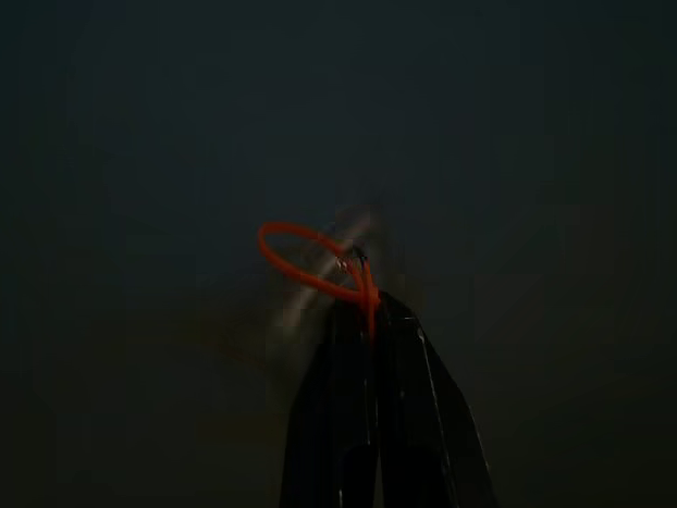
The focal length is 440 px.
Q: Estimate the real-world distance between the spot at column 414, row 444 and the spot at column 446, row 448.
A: 0.005 m
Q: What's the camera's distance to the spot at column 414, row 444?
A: 0.067 m
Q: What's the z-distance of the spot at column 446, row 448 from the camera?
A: 0.066 m
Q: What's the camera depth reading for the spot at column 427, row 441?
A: 0.067 m
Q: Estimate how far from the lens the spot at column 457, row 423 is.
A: 0.070 m
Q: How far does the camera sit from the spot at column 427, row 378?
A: 0.074 m
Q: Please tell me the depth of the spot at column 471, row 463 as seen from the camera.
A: 0.064 m
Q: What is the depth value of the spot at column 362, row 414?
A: 0.072 m
